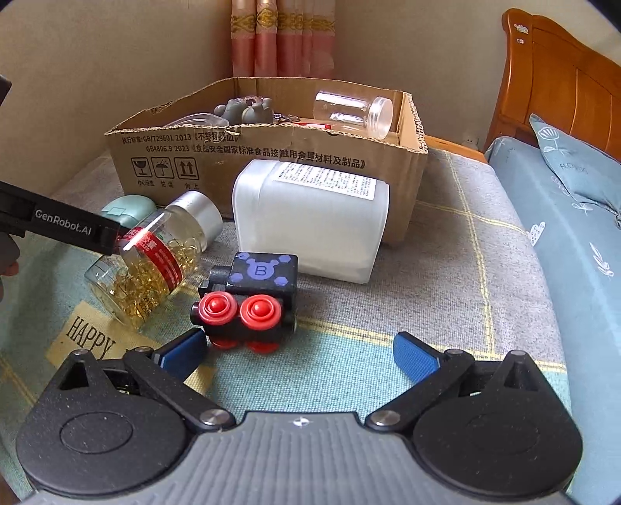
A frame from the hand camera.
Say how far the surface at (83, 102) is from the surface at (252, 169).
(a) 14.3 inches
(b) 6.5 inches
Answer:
a
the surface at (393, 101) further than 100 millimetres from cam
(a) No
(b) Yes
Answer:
b
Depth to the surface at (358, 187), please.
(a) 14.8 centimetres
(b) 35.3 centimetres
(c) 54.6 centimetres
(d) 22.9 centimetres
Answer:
a
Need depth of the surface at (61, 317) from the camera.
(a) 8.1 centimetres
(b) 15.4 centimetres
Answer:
b
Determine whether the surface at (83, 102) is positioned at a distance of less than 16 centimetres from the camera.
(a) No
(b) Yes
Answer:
a
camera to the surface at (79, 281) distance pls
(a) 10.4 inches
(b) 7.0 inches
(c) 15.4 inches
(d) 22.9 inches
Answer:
b
